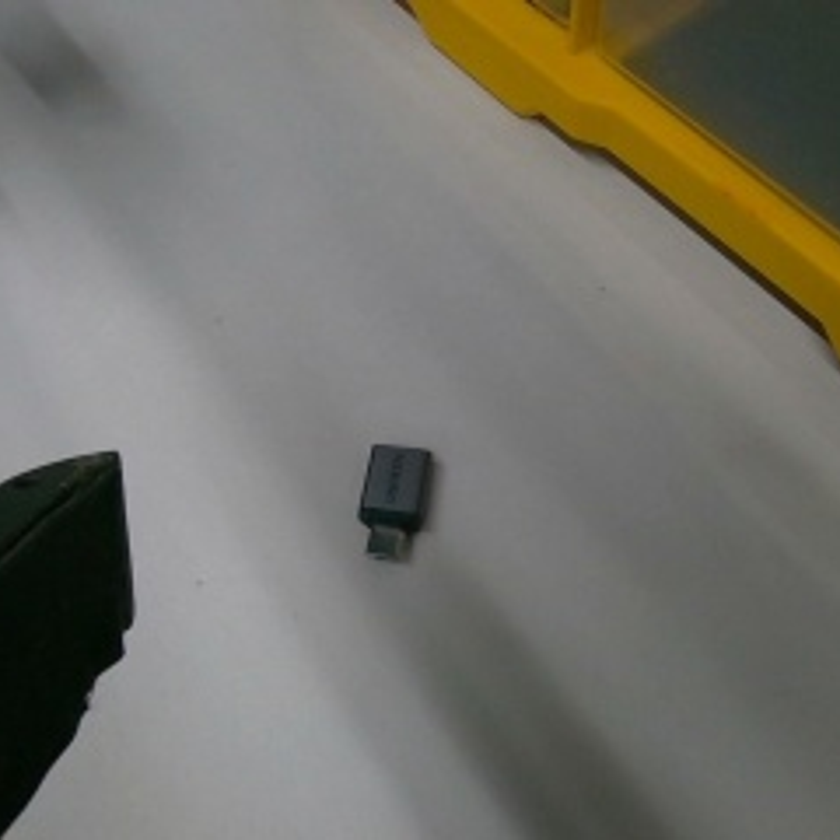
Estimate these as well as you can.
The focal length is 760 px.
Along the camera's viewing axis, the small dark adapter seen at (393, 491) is 17.5 cm out.
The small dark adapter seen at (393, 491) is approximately 1.4 cm in width.
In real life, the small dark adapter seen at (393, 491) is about 2.6 cm long.
